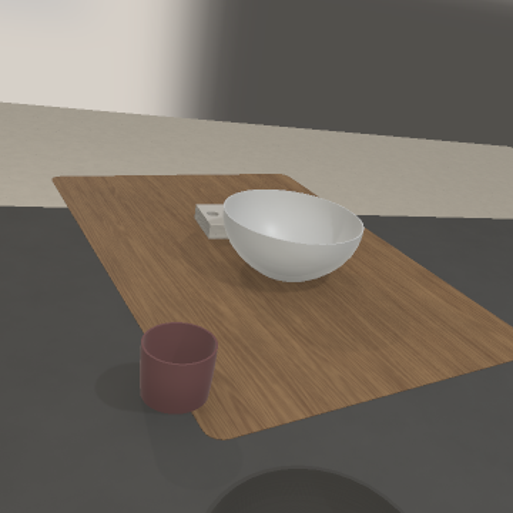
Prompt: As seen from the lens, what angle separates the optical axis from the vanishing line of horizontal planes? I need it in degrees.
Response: 25°

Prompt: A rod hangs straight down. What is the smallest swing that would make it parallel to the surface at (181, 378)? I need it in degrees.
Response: 1°

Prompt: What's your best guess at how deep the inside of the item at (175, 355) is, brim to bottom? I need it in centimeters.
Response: 4.9 centimeters

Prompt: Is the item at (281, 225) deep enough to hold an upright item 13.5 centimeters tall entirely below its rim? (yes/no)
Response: no

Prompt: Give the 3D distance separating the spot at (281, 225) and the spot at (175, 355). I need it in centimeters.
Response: 34.5 centimeters

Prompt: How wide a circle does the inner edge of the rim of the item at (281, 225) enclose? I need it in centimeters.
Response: 18.0 centimeters

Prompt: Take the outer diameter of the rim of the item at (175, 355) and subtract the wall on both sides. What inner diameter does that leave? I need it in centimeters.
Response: 6.1 centimeters

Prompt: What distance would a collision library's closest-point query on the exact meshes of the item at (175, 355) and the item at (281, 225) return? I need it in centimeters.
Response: 18.0 centimeters

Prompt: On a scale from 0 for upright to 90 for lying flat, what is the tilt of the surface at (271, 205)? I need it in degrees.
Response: 16°

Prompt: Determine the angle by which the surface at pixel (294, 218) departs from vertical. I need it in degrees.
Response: 29°

